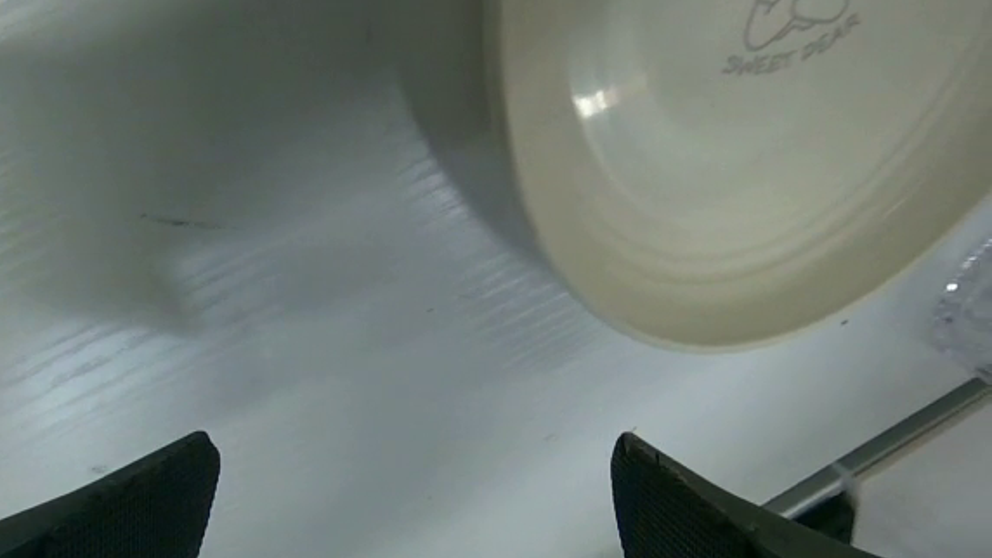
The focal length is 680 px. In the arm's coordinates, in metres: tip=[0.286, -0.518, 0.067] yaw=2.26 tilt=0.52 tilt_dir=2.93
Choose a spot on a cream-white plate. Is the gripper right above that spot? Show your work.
Cream-white plate: at (746, 122)
Spot straight below the gripper: (348, 345)
Offset right in the picture: about 0.118 m
Offset up in the picture: about 0.048 m
Picture right, in the arm's axes = (cos(yaw), sin(yaw)) = (cos(2.26), sin(2.26)) = (-0.636, 0.772)
Picture up, in the arm's axes = (-sin(yaw), cos(yaw)) = (-0.772, -0.636)
Move = offset right * picture right + offset up * picture up = 0.118 * (-0.636, 0.772) + 0.048 * (-0.772, -0.636) = (-0.112, 0.061) m
Target = tip + move = (0.286, -0.518) + (-0.112, 0.061) = (0.174, -0.457) m
Length of the move = sqrt((-0.112)^2 + 0.061^2) = 0.128 m
Lined up (within 0.02 m)? 0.128 >= 0.02, so no
